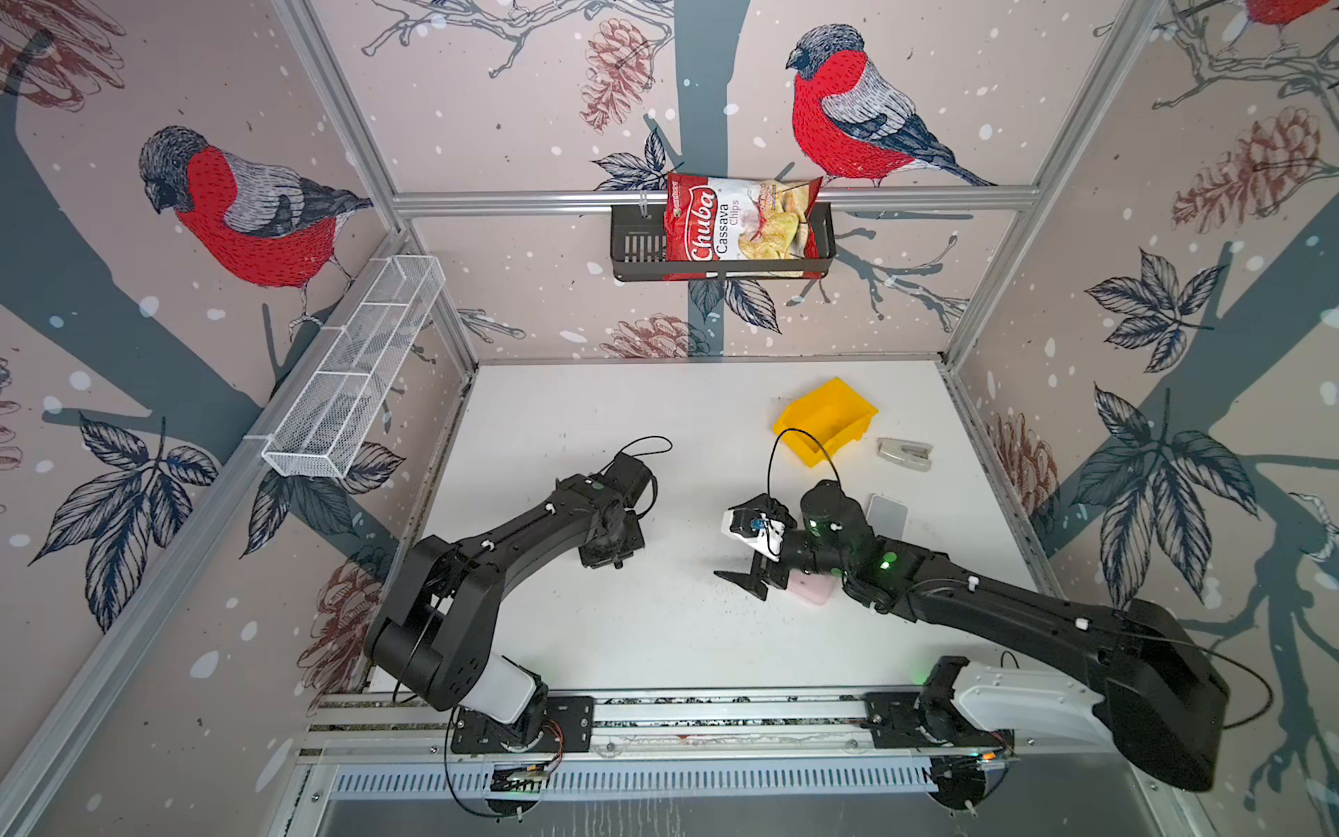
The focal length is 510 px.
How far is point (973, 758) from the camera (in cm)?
71.7
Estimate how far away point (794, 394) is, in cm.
114.4
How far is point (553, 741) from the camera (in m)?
0.729
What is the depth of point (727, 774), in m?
0.710
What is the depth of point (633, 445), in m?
0.763
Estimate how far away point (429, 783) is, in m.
0.708
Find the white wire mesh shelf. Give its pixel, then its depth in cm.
(323, 434), 70.9 cm
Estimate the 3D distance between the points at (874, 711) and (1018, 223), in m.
0.916
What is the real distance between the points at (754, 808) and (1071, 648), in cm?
47.7
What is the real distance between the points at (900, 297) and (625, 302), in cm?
62.4
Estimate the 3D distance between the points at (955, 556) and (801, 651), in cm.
32.4
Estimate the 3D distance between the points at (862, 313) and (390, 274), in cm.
98.4
